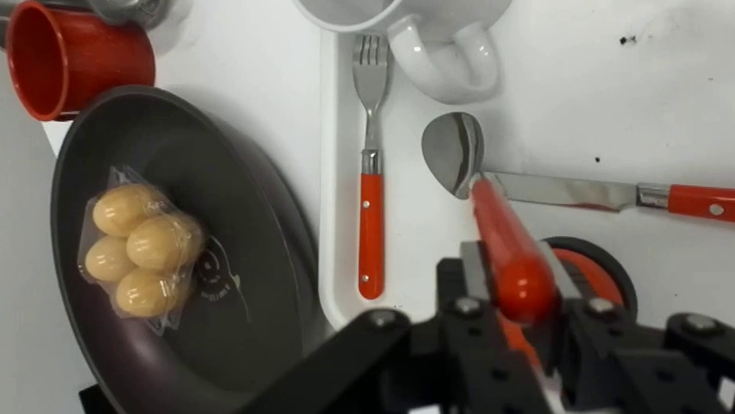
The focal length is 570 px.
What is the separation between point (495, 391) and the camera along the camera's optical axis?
0.092m

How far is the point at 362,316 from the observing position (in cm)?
12.3

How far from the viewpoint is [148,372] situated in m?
0.556

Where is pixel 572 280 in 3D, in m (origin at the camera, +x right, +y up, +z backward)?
(0.052, -0.019, -0.144)

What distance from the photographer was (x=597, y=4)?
0.280 m

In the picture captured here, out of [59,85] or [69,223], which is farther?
[69,223]

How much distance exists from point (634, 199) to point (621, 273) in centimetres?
3.9

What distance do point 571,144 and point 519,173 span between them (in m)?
0.033

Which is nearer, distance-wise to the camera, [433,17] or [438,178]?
[433,17]

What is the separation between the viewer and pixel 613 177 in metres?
0.289

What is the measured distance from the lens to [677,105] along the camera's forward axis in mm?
266

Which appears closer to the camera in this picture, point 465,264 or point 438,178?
point 465,264

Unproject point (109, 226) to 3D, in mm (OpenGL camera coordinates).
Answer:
(-208, -16, -473)

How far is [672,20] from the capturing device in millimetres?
261

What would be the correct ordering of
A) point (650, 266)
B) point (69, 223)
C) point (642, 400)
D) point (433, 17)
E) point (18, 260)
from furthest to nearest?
point (18, 260), point (69, 223), point (650, 266), point (433, 17), point (642, 400)

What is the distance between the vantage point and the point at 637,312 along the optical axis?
0.956 ft

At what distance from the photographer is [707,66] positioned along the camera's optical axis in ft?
0.839

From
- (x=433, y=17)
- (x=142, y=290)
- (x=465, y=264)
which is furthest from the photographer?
(x=142, y=290)

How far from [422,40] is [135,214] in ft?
1.029

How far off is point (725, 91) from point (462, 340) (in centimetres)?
21.5

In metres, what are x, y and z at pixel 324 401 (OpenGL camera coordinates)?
(-0.007, -0.033, -0.096)

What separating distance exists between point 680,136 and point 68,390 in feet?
2.567

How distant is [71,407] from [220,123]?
560 mm
